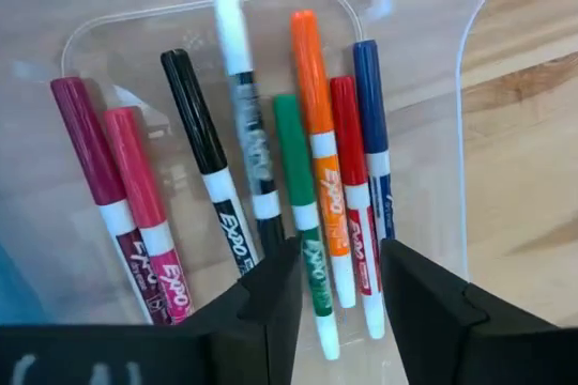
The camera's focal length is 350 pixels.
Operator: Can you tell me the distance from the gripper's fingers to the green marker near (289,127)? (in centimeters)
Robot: 6.3 cm.
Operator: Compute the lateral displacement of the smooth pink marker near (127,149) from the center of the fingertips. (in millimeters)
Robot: 81 mm to the left.
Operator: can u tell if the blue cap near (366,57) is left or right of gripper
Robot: Right.
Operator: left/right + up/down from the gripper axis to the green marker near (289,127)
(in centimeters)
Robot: 2.1 cm to the left / 3.3 cm up.
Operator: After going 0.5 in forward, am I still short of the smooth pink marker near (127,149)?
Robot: Yep.
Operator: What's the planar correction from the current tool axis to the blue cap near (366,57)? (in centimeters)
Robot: 1.1 cm to the right / 6.0 cm up.
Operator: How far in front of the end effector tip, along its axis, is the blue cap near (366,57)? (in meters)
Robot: 0.056 m.
